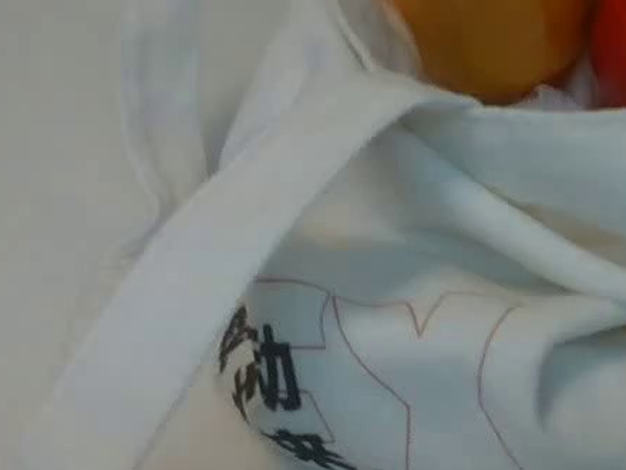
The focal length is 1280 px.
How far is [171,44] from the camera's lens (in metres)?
0.389

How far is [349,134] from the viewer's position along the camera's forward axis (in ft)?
0.754

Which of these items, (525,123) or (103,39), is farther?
(103,39)

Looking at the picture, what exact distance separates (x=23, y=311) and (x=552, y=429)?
17.1 centimetres

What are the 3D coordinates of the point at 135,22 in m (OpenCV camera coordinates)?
(-0.051, -0.062, 0.391)

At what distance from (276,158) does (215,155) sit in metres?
0.157

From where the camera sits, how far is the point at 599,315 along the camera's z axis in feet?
0.782

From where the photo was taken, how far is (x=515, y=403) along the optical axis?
23.0 centimetres

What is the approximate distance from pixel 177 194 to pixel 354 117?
0.141m

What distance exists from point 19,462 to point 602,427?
0.104 meters

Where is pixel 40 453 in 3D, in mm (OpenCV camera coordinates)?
(-47, 38, 231)

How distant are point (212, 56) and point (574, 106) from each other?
0.450ft

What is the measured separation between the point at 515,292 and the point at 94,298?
0.457 feet

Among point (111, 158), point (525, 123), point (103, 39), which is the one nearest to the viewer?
point (525, 123)

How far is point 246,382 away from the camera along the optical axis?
27.5 cm

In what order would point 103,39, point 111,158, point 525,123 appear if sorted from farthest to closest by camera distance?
point 103,39 → point 111,158 → point 525,123

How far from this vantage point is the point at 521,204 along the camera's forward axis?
0.254 m

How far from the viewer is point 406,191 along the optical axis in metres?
0.266

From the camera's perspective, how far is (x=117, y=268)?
357 mm

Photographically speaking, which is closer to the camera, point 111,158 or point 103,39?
point 111,158

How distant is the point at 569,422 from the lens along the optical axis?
233 millimetres

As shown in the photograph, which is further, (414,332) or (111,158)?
(111,158)

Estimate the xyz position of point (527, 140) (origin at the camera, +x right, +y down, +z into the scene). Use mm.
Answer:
(40, -18, 241)
